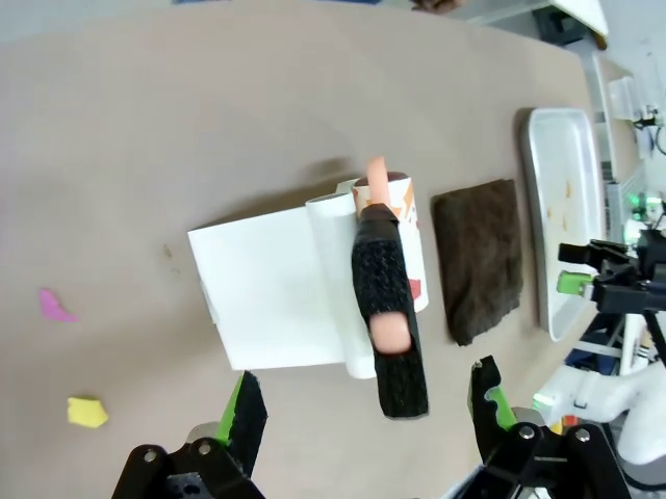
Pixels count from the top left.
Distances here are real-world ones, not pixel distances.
Q1. For the log: distance between pixel 199,383 and pixel 197,184?
A1. 137 mm

Q2. Which has the larger distance to the camera, pixel 85,147 or pixel 197,184?
A2. pixel 197,184

Q3. I want to know how far pixel 388,103 is from the camera.
A3. 322 mm

Q4. Say the depth of pixel 501,169.
A4. 435 mm

Q5. Estimate depth: pixel 199,383.
A5. 244 mm

Q6. Check if pixel 562,307 is closer to camera than pixel 13,311. Yes or no?
A6. no

Q7. Distance between pixel 388,103 and pixel 13,311 please
A7. 336 mm

